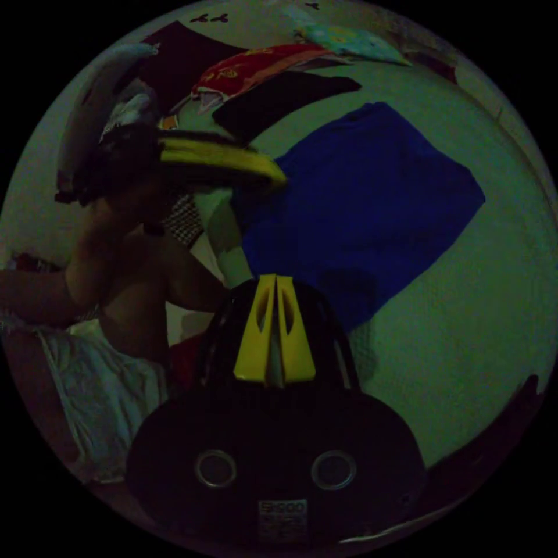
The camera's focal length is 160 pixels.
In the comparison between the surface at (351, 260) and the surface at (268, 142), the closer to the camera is the surface at (351, 260).
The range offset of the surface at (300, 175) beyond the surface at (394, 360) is 0.082m.
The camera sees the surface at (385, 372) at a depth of 0.163m.
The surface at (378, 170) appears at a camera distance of 0.203m.
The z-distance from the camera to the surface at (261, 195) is 0.262m.
